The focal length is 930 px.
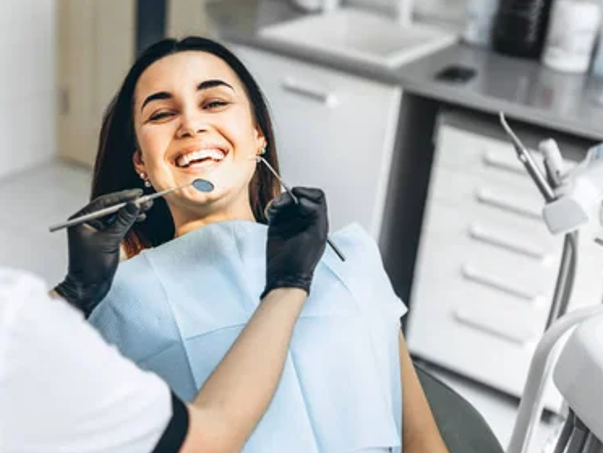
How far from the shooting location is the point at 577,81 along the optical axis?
252cm

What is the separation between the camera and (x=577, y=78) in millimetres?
2553

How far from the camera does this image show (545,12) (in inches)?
104

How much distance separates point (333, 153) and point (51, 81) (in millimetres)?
1562

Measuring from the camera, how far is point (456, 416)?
4.62 feet

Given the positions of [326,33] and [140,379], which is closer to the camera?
[140,379]

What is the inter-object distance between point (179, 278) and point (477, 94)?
4.51 ft

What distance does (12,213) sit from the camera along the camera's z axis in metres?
3.30

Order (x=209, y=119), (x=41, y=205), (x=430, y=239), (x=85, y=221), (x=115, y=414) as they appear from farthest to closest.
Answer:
(x=41, y=205) → (x=430, y=239) → (x=209, y=119) → (x=85, y=221) → (x=115, y=414)

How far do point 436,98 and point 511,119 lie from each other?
0.67 ft

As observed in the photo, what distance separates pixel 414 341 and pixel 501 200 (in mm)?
539

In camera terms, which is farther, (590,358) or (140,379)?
(590,358)

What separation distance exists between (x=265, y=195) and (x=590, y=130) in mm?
1211

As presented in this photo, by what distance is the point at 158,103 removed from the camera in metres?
1.17

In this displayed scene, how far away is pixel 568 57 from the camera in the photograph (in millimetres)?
2572

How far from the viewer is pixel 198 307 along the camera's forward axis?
112 centimetres

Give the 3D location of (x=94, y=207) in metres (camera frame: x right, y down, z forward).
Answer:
(-0.22, -0.02, 1.03)

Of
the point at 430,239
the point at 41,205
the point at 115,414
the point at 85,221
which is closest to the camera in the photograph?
the point at 115,414

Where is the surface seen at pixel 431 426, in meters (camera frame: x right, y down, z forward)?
(0.18, 0.28, 1.28)

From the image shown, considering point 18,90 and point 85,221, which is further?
point 18,90

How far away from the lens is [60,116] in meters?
3.71

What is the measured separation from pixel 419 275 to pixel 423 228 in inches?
5.7

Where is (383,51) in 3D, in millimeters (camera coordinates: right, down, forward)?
(253, -539, 2878)
